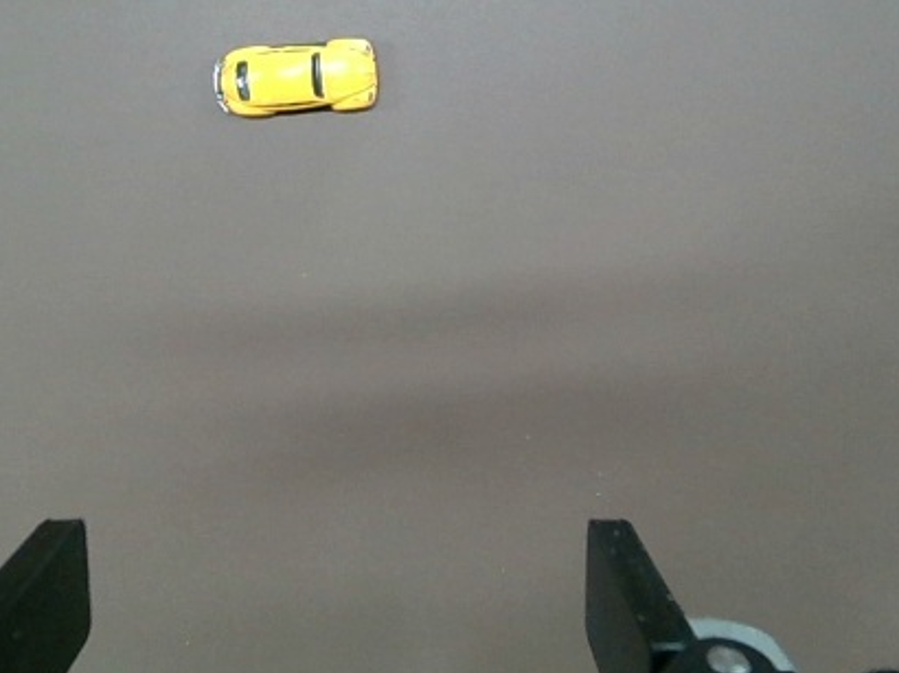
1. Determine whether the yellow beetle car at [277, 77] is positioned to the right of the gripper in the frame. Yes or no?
No
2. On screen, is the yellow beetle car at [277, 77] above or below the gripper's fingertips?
Above
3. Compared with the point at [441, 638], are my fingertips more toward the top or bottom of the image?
Top
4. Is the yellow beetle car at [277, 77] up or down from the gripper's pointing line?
Up
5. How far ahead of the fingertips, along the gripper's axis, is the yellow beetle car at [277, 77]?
About 403 millimeters
